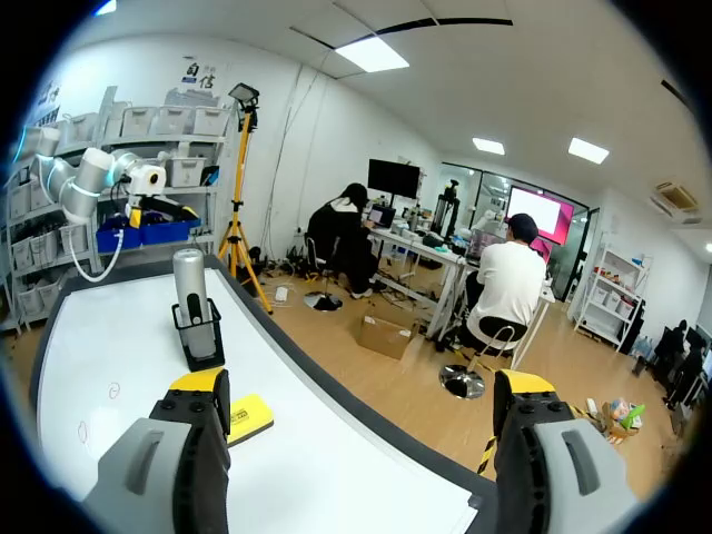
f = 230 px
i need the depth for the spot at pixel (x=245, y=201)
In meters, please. 2.289
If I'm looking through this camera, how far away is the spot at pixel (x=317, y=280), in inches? 104.4
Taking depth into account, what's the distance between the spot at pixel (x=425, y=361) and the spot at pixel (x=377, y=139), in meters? 3.441
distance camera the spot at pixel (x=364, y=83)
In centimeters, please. 260.4
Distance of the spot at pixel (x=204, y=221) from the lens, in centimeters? 188.6
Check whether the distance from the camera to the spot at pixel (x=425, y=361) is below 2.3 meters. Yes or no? yes
